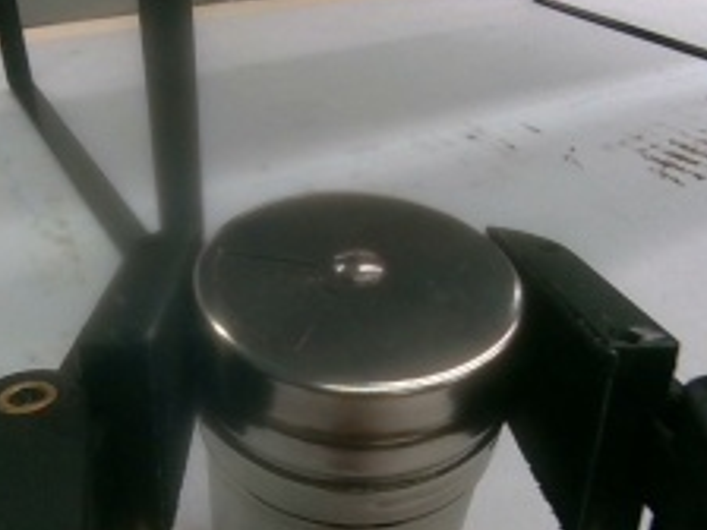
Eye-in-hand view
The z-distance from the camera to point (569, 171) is 28 centimetres.
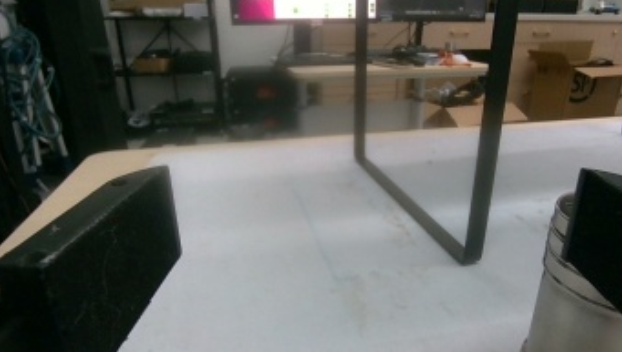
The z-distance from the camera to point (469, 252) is 23 centimetres.
